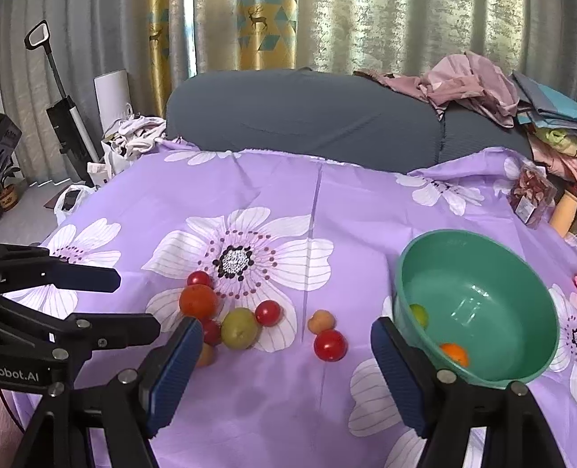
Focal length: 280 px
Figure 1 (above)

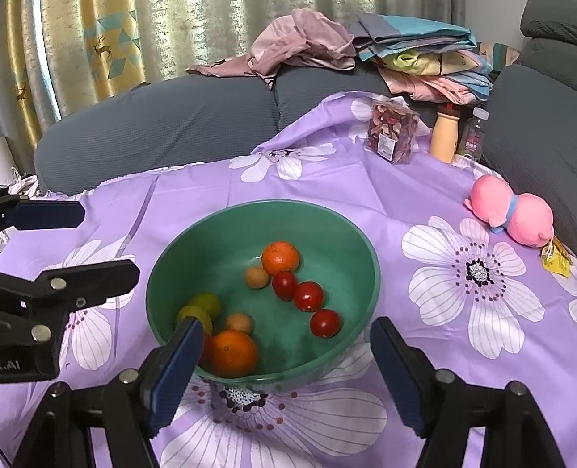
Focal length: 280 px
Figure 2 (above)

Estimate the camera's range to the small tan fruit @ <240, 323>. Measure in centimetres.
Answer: 24.5 centimeters
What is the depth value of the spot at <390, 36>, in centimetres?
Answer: 43.8 centimeters
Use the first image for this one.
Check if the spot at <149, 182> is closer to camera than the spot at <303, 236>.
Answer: No
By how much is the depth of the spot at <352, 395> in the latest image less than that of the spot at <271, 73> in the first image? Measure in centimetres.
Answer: 46.1 centimeters
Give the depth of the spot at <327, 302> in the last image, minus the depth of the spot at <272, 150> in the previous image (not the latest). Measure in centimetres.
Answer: -40.1 centimeters
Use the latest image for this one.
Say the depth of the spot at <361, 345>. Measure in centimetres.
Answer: 23.5 centimeters
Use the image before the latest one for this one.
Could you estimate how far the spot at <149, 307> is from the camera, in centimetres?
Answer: 26.6 centimeters
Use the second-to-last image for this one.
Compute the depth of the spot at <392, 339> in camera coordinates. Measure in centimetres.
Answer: 9.2 centimeters
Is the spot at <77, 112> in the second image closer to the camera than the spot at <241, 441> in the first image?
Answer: No
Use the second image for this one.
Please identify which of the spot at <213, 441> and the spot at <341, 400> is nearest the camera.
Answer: The spot at <213, 441>
